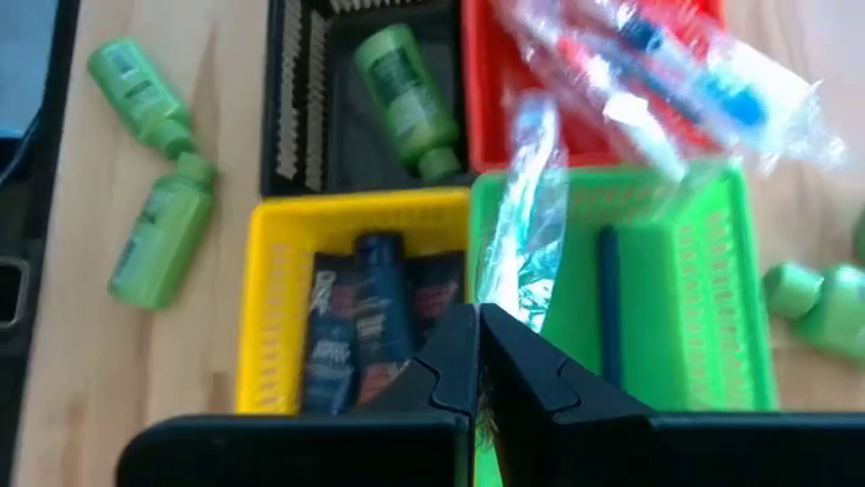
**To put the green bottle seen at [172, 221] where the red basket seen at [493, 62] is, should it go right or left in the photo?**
right

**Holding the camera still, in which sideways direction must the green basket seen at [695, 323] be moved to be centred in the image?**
left

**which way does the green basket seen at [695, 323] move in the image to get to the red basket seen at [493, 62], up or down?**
up

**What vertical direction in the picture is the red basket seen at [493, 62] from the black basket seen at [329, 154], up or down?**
up

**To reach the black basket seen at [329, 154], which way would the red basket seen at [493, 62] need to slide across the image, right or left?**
left

